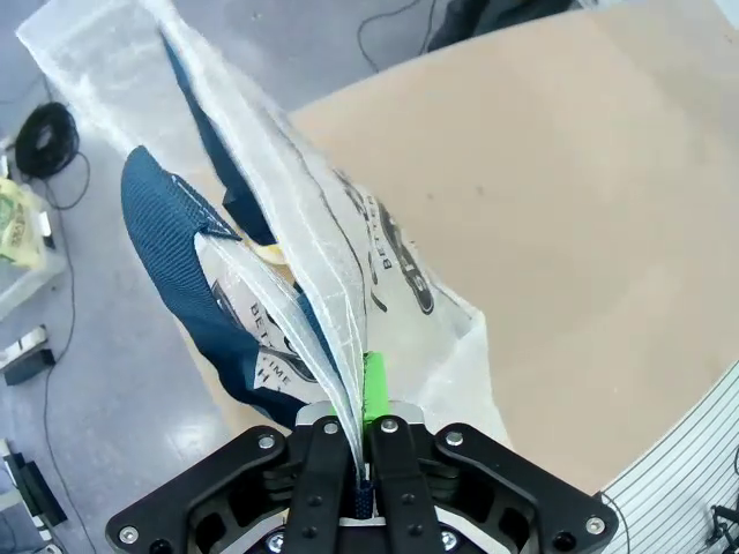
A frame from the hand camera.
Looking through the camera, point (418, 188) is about 0.46 m away.
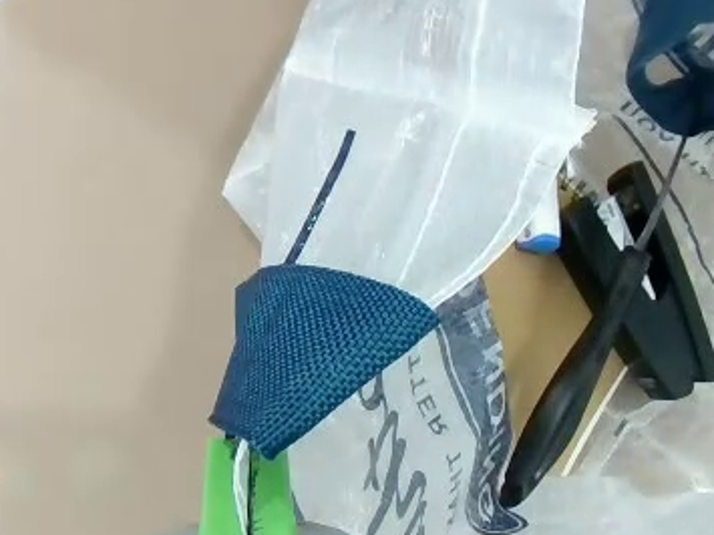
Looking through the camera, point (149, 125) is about 0.36 m away.
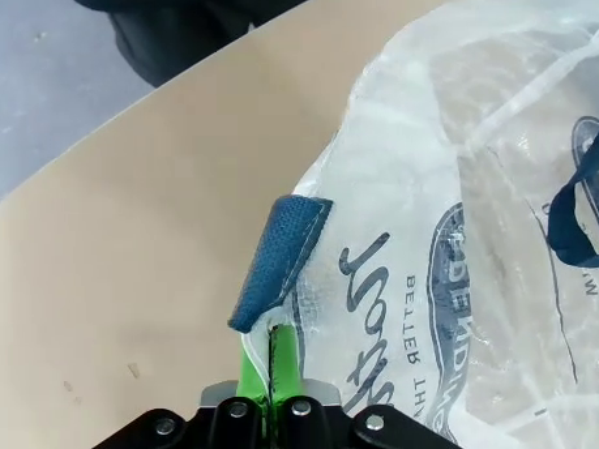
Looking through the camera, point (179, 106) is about 0.39 m away.
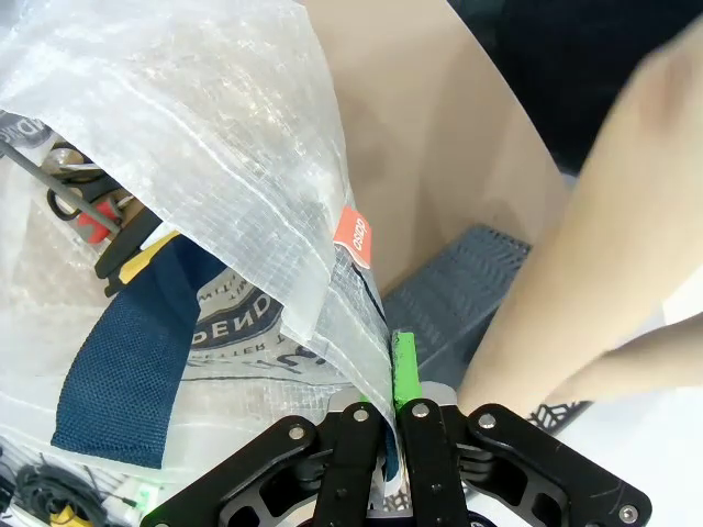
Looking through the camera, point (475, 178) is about 0.39 m away.
